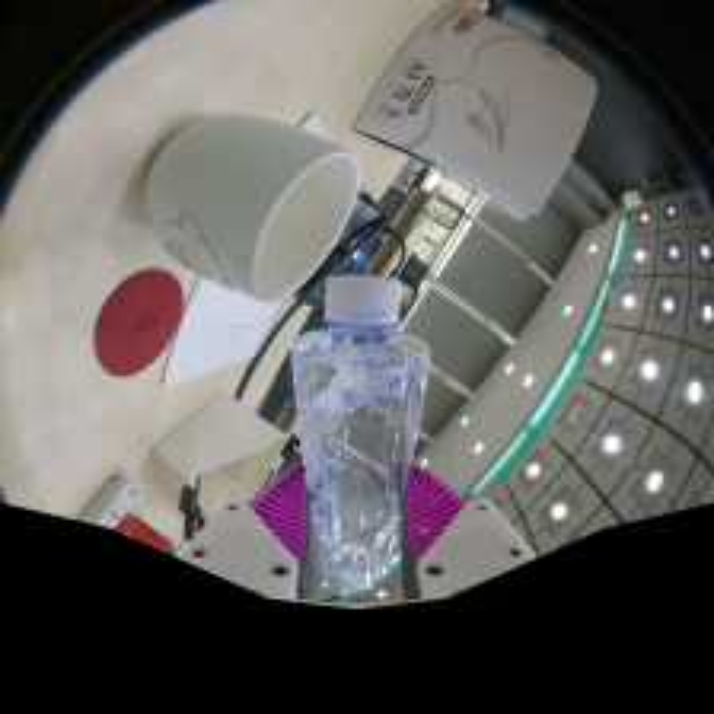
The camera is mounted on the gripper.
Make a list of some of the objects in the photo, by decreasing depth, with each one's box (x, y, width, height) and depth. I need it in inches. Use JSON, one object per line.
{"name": "white box", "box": [153, 392, 134, 124], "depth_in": 12.3}
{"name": "white paper sheet", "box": [163, 112, 165, 274], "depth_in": 10.7}
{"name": "red round coaster", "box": [96, 271, 86, 105], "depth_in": 6.0}
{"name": "white mug", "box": [143, 115, 217, 188], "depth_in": 3.2}

